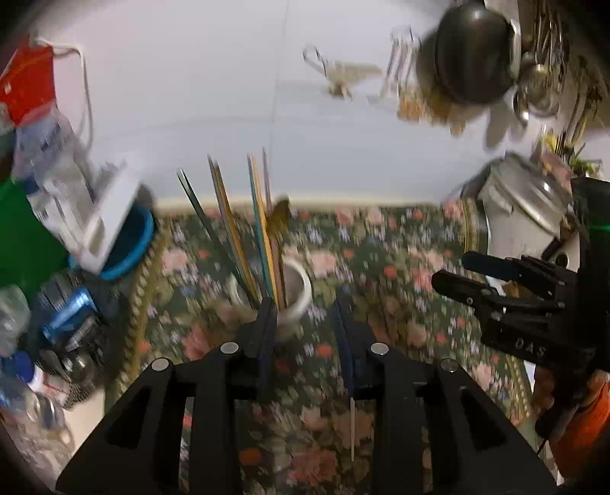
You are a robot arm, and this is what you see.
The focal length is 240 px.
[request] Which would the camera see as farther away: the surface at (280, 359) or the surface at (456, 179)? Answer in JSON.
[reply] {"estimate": "surface at (456, 179)"}
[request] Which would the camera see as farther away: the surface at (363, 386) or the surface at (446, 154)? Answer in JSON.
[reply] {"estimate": "surface at (446, 154)"}
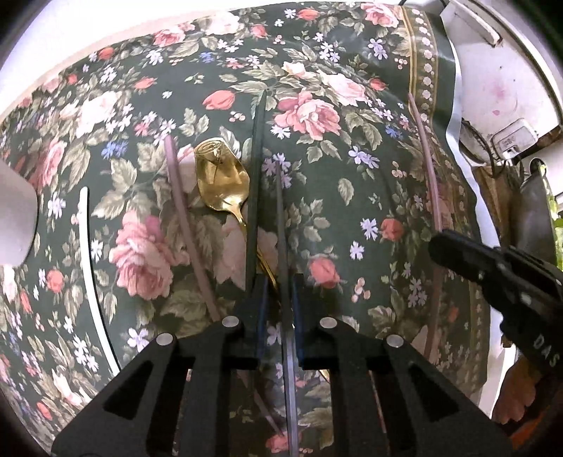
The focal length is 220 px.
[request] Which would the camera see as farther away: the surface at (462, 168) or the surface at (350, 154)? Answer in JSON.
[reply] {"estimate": "surface at (462, 168)"}
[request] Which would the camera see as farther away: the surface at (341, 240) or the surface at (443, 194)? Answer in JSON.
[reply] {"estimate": "surface at (443, 194)"}
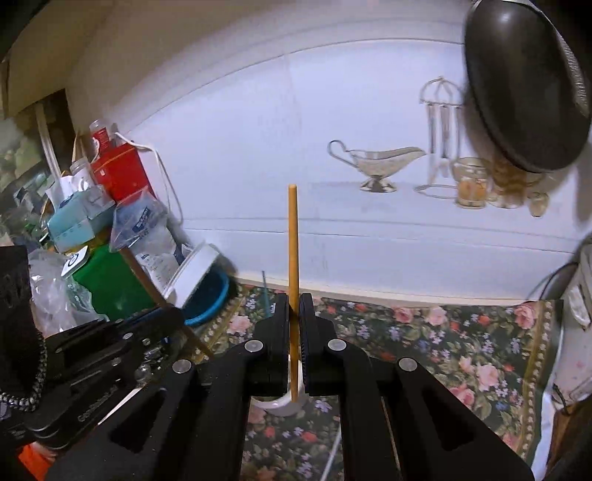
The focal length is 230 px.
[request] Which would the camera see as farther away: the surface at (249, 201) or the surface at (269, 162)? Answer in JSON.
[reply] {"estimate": "surface at (249, 201)"}
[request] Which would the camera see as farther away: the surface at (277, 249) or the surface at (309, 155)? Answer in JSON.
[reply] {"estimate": "surface at (277, 249)"}
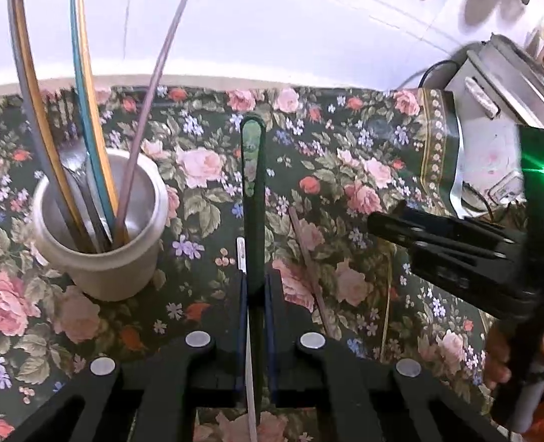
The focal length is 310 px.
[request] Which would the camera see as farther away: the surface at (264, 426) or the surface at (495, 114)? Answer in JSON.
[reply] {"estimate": "surface at (495, 114)"}
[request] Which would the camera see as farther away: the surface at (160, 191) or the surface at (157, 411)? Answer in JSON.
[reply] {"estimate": "surface at (160, 191)"}
